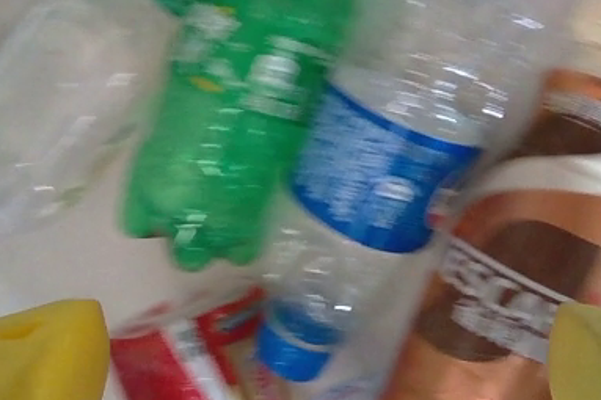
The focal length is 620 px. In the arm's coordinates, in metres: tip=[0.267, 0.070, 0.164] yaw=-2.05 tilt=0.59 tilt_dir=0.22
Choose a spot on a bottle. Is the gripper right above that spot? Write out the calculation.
Bottle: at (537, 234)
Going straight down, the gripper lands at: (463, 214)
Offset right in the image ≈ 0.023 m
Offset up in the image ≈ -0.003 m
Image right, in the arm's axes = (cos(yaw), sin(yaw)) = (cos(-2.05), sin(-2.05)) = (-0.461, -0.887)
Image up, in the arm's axes = (-sin(yaw), cos(yaw)) = (0.887, -0.461)
Move = offset right × image right + offset up × image up = 0.023 × (-0.461, -0.887) + (-0.003) × (0.887, -0.461) = (-0.013, -0.019) m
New position = tip + move = (0.267, 0.070) + (-0.013, -0.019) = (0.254, 0.051) m
Distance to move = √((-0.013)² + (-0.019)²) = 0.023 m
Lined up (within 0.02 m)? 0.023 ≥ 0.02, so no
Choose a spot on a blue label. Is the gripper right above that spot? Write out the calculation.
Blue label: at (371, 174)
Going straight down, the gripper lands at: (463, 214)
Offset right in the image ≈ -0.025 m
Offset up in the image ≈ 0.012 m
Image right, in the arm's axes = (cos(yaw), sin(yaw)) = (cos(-2.05), sin(-2.05)) = (-0.461, -0.887)
Image up, in the arm's axes = (-sin(yaw), cos(yaw)) = (0.887, -0.461)
Move = offset right × image right + offset up × image up = -0.025 × (-0.461, -0.887) + 0.012 × (0.887, -0.461) = (0.022, 0.017) m
New position = tip + move = (0.267, 0.070) + (0.022, 0.017) = (0.289, 0.087) m
Distance to move = √(0.022² + 0.017²) = 0.028 m
Lined up (within 0.02 m)? 0.028 ≥ 0.02, so no
